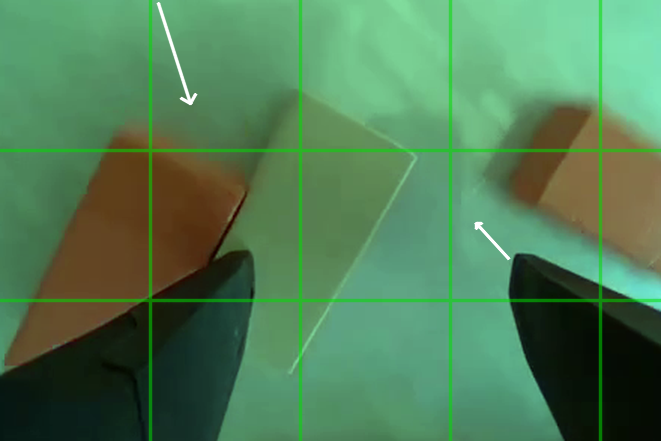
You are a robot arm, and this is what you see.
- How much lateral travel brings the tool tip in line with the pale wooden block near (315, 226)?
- 0.016 metres left.
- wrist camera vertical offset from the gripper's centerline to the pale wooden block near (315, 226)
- 0.009 metres up.
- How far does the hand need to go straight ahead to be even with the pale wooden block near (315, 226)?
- 0.006 metres.
